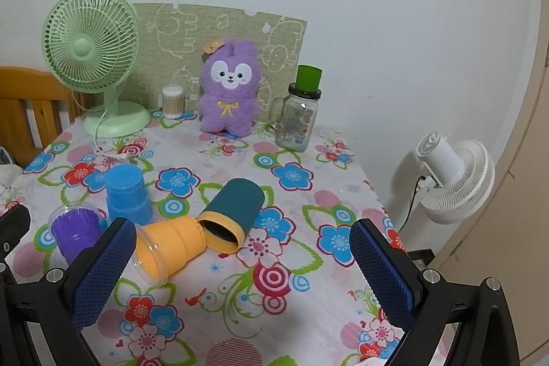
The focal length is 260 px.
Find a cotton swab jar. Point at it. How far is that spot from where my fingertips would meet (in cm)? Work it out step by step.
Where the fingertips would meet: at (244, 217), depth ≈ 12.9 cm
Cotton swab jar: at (173, 93), depth ≈ 59.9 cm
Forward = object depth - fingertip depth = 59.9 - 12.9 = 47.0 cm
Right of the fingertips ≈ -16.7 cm
Down from the fingertips ≈ -16.4 cm
Distance = √(forward² + right² + down²) = √(47.0² + (-16.7)² + (-16.4)²) = 52.5 cm
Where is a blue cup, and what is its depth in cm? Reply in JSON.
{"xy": [129, 201], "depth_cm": 29.5}
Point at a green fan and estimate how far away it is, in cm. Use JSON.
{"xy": [92, 27], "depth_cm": 36.3}
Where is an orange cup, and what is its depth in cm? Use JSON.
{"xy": [166, 244], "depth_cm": 25.6}
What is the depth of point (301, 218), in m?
0.390
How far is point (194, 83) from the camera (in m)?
0.635
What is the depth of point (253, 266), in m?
0.304
